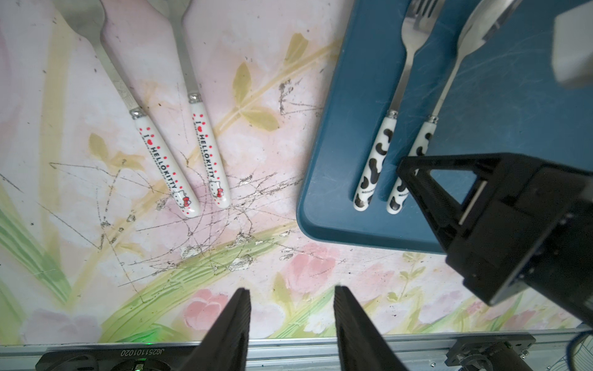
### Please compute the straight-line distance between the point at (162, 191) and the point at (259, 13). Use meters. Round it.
0.15

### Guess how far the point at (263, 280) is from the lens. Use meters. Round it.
0.24

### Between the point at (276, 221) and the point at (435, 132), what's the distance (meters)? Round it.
0.17

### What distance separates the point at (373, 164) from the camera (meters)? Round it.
0.18

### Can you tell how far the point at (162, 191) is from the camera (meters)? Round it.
0.17

